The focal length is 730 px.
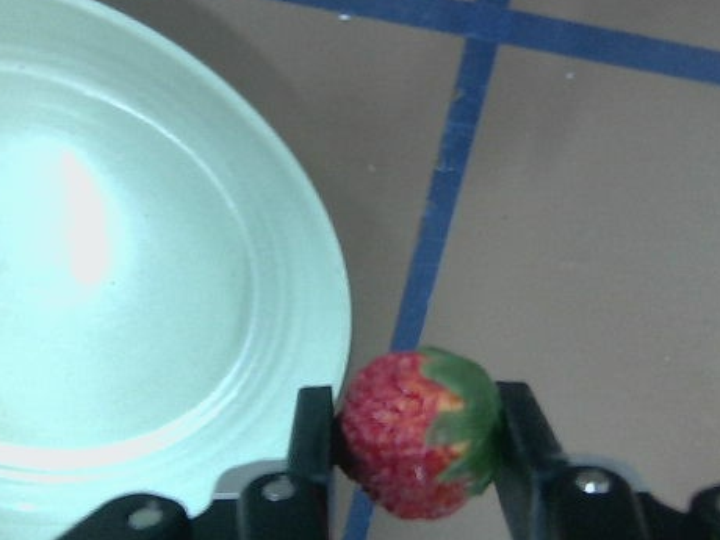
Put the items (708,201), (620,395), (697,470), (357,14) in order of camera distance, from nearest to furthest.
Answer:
(357,14) < (708,201) < (620,395) < (697,470)

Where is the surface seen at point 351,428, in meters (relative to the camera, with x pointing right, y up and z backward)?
(-0.002, -0.029, -0.134)

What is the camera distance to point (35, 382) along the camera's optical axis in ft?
0.731

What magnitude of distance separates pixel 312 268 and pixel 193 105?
0.057m

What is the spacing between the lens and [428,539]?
0.966 feet

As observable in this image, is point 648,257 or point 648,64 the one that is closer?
point 648,64

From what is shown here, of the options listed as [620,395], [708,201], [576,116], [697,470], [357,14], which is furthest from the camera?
[697,470]

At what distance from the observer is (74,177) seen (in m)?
0.187

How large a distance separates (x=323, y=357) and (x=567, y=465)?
0.115 m

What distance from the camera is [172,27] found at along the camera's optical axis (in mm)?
173

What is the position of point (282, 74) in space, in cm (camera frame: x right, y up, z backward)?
(-1.9, 4.9, -18.2)

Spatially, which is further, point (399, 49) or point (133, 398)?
point (133, 398)

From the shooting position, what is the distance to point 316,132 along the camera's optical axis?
7.55 inches

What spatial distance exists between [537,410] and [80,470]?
0.533 feet

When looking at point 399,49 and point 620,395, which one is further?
point 620,395

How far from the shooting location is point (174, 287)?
0.686ft

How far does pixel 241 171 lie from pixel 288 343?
2.32 inches

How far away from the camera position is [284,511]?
107 millimetres

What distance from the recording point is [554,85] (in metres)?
0.194

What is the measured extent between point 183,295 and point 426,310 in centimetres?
7.4

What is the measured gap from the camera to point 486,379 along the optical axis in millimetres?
137

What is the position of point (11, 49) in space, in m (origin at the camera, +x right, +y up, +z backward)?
(-0.077, 0.049, -0.161)
